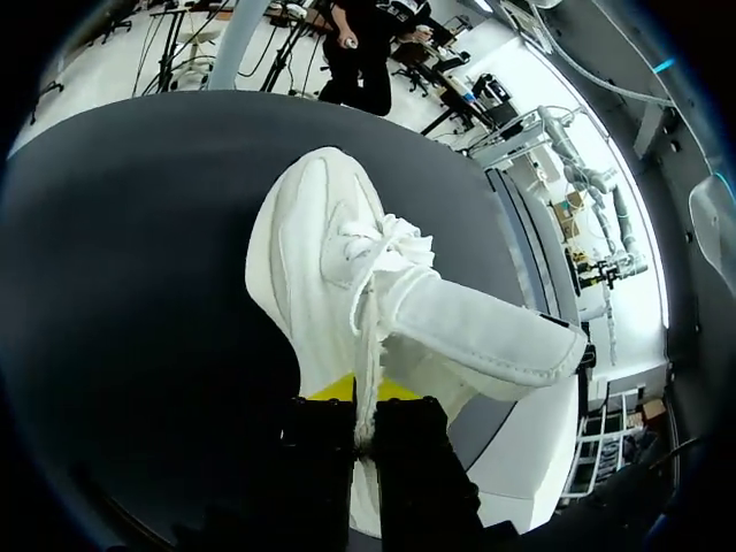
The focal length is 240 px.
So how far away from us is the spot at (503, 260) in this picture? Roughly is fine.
56 cm.

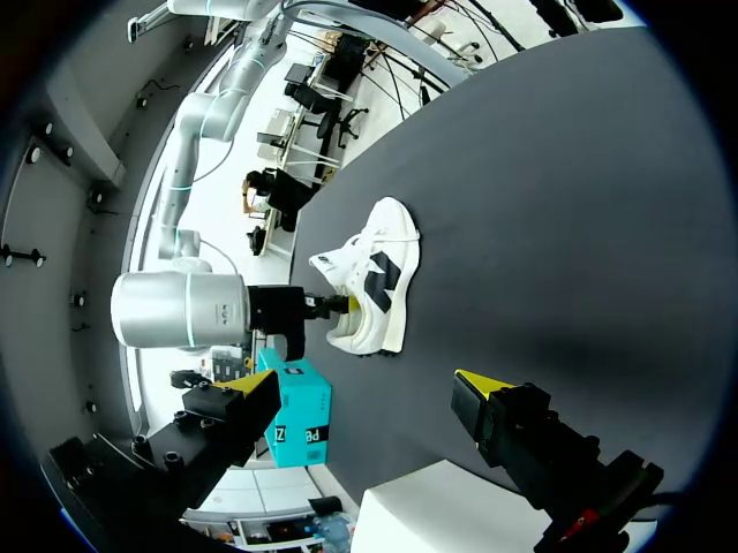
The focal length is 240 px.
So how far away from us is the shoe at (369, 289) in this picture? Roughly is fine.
38 cm.

